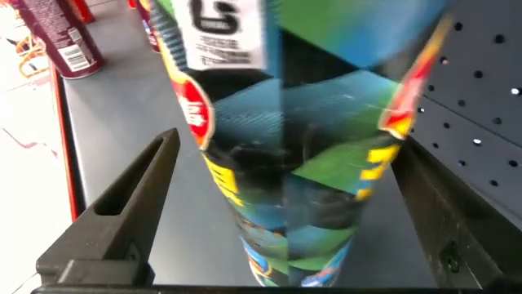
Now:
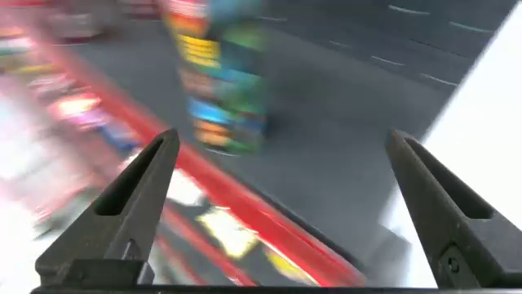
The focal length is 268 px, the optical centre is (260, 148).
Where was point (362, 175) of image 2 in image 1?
out of view
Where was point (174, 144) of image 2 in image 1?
on the gripper
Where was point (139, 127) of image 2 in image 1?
hidden
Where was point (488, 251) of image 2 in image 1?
on the gripper
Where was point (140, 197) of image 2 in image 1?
on the gripper
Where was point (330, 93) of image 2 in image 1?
[387, 261]
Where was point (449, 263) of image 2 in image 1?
on the gripper
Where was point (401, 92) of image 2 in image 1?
out of view
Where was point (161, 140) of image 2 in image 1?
on the gripper
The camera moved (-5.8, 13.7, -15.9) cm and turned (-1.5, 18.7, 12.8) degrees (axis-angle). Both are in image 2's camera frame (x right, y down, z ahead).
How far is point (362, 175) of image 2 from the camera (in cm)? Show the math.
Match in image 1: out of view, so can't triangulate
Estimated depth: about 28.6 cm
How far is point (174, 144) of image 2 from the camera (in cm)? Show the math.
Match in image 1: it moves with the camera, so can't triangulate
Estimated depth: about 11.6 cm
